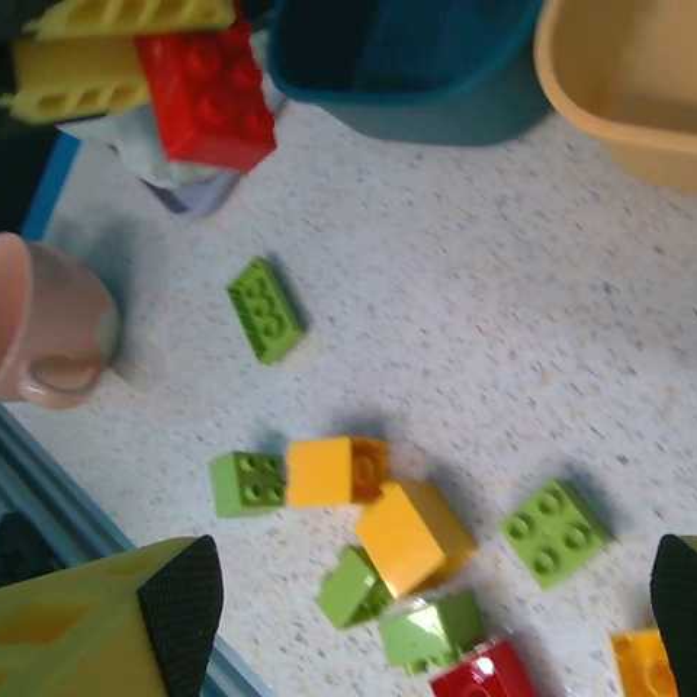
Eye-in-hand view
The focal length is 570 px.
After a quarter turn to the right, which edge would the orange container @ column 655, row 76 be closer to, the bottom or top? Bottom
To tow the green brick @ column 552, row 530 closer to the centre of the photo, which side of it should the rope be tied to, left or right? Left
Suppose the photo fades out column by column, beginning on the left. Is the green brick @ column 552, row 530 gone before the middle of the picture? No
Mirror the photo across its vertical centre line. From the yellow brick @ column 417, row 543, which way is the light green lego @ column 246, row 478 now, left or right? Right
In pixel coordinates, is x of the light green lego @ column 246, row 478 minus x of the yellow brick @ column 417, row 543 positive or negative? Negative
